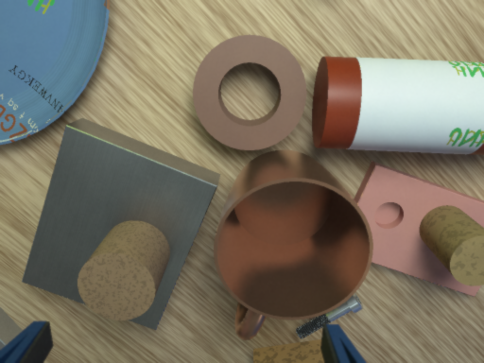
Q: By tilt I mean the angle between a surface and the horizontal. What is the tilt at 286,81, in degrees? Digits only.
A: 0
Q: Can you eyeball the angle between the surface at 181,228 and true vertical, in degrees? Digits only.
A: 90
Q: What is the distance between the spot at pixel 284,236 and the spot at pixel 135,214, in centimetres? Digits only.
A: 9.0
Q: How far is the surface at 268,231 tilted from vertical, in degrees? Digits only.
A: 90
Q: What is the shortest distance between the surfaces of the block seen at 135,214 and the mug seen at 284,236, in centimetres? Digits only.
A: 0.7
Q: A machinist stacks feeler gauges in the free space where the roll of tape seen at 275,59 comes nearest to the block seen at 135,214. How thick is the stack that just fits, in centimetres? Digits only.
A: 2.2
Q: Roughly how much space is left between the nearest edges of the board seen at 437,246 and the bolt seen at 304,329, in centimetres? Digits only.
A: 2.5
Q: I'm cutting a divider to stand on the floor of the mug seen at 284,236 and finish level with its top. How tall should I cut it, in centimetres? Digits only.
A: 6.5
